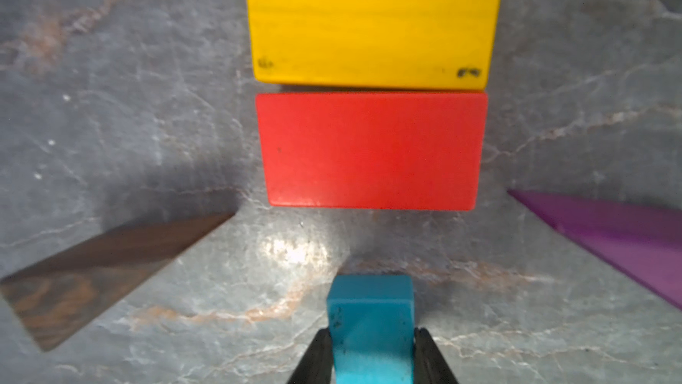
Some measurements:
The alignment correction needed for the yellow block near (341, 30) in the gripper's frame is 0.3 inches left and 3.7 inches up.
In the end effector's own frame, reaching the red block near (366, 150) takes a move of 0.0 inches left, 2.7 inches up and 0.2 inches forward.
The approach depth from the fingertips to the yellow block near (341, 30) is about 0.5 inches.
